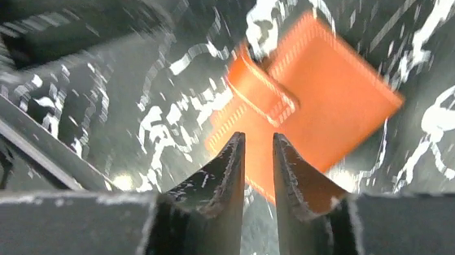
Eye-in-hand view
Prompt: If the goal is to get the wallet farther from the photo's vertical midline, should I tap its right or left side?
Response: left

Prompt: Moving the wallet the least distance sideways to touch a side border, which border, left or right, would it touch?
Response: right

